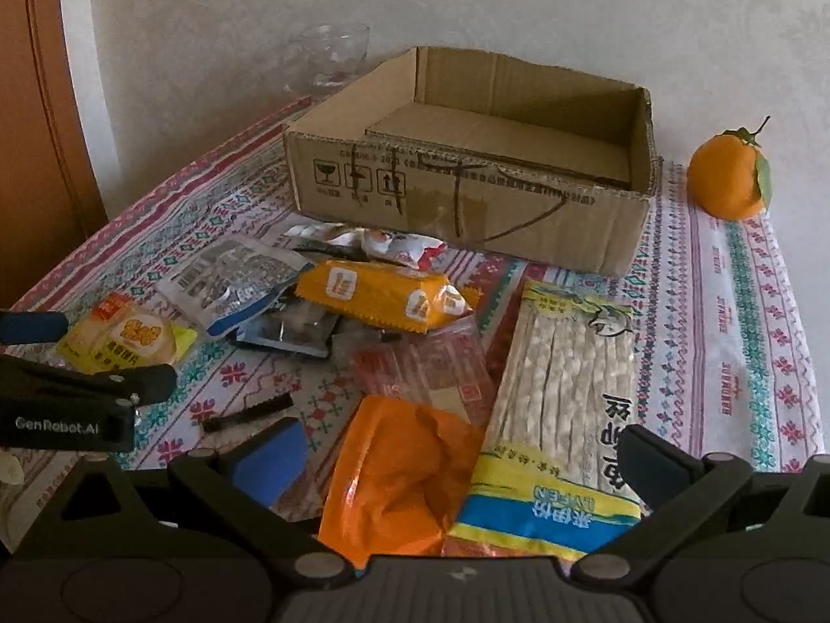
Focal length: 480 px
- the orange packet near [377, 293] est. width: 1.2in
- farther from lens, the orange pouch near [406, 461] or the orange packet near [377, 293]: The orange packet
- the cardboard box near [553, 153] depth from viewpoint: 17.1in
